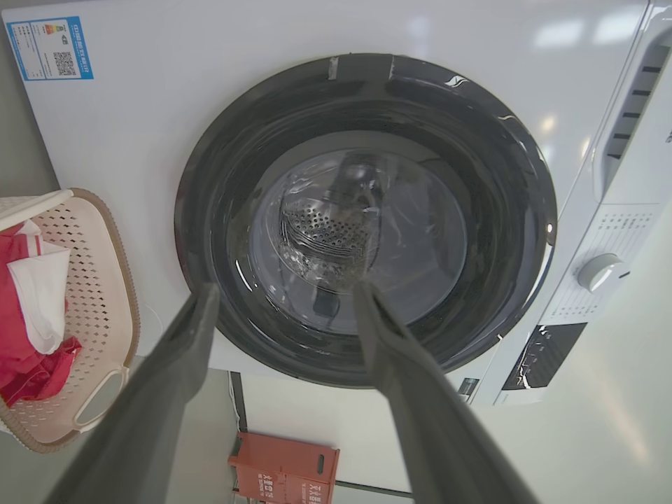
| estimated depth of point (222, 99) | 38.0 centimeters |
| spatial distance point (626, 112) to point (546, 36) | 12.2 centimeters |
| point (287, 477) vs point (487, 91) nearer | point (487, 91) |
